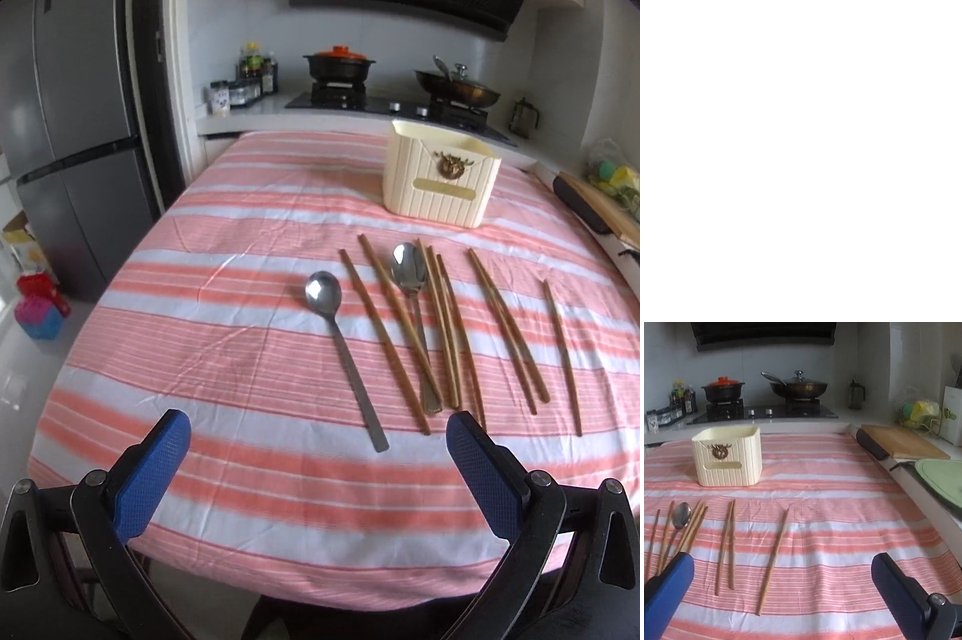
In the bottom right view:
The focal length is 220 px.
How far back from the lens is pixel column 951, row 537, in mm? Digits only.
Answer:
310
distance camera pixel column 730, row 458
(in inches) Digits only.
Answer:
18.9
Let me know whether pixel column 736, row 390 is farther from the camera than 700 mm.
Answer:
Yes.
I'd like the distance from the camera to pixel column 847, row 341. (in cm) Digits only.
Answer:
123.9
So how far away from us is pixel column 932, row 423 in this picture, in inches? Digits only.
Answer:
32.1
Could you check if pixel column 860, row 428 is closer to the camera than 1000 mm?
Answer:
Yes.
